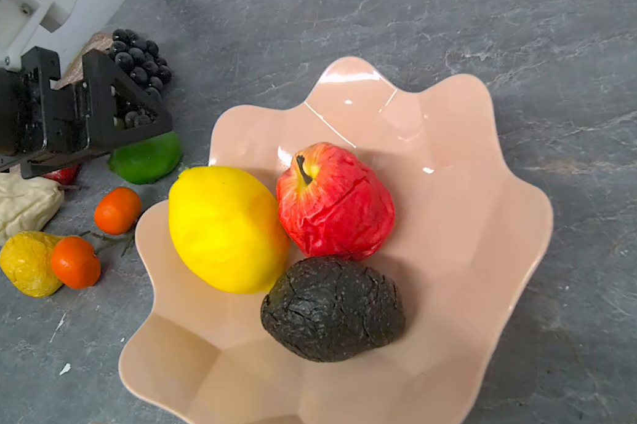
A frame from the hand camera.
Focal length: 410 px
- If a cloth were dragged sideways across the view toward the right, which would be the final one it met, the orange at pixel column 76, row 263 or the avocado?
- the avocado
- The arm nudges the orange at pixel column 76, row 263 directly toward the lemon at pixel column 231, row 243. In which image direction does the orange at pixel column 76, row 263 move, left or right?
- right
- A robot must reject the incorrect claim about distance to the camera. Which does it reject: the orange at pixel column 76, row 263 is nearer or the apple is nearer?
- the orange is nearer
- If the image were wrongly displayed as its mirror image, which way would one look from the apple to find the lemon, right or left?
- right
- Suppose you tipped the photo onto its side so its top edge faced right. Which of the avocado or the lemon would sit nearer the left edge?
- the avocado
